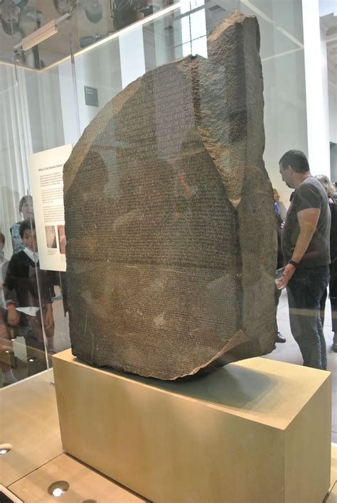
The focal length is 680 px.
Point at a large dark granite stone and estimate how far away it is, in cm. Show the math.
Position in the image: (175, 217)
Endpoints: (149, 373), (232, 15)
Size in the image = sqrt((232 - 149)**2 + (373 - 15)**2) = 367 px
Physical size ~ 110.6 cm
Depth = focal length * physical size / size in the image = 680 * 110.6 / 367 = 204.9 cm
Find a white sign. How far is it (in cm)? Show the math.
Position in the image: (49, 206)
Endpoints: (47, 150), (52, 270)
Size in the image = sqrt((52 - 47)**2 + (270 - 150)**2) = 120 px
Physical size ~ 51.6 cm
Depth = focal length * physical size / size in the image = 680 * 51.6 / 120 = 292.4 cm
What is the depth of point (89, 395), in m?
2.313
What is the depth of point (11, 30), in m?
3.123
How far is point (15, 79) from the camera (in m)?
3.128
